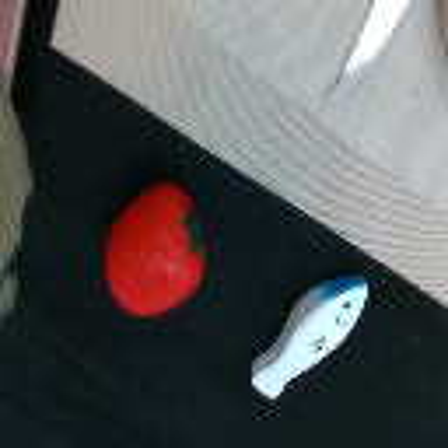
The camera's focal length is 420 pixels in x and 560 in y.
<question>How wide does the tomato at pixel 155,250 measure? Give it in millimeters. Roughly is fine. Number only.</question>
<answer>61</answer>
